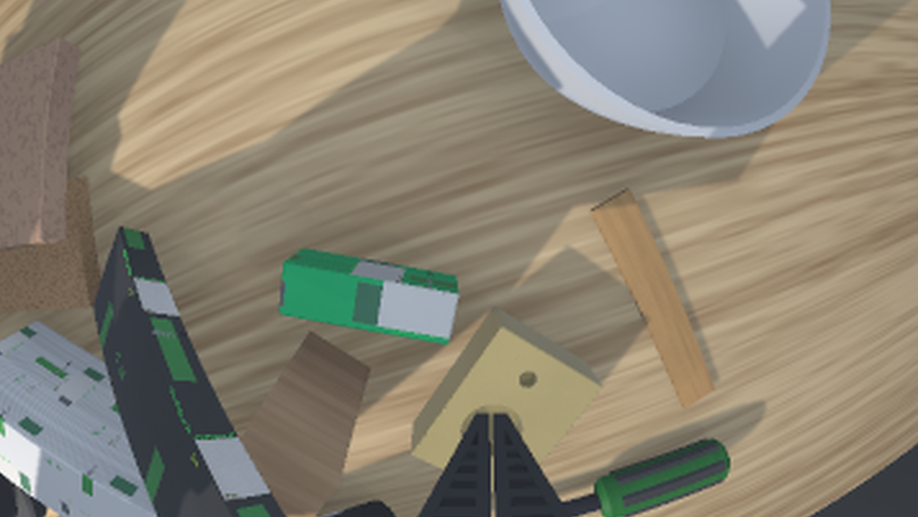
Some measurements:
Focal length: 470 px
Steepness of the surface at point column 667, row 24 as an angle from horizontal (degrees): 0
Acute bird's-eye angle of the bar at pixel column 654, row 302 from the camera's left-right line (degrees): 58
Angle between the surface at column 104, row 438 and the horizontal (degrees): 90
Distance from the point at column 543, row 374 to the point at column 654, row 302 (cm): 6
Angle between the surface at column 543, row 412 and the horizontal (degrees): 0
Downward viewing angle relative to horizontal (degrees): 78
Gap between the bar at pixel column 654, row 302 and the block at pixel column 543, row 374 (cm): 3
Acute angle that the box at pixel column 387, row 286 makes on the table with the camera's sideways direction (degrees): 12
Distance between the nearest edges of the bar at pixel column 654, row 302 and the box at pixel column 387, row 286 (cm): 6
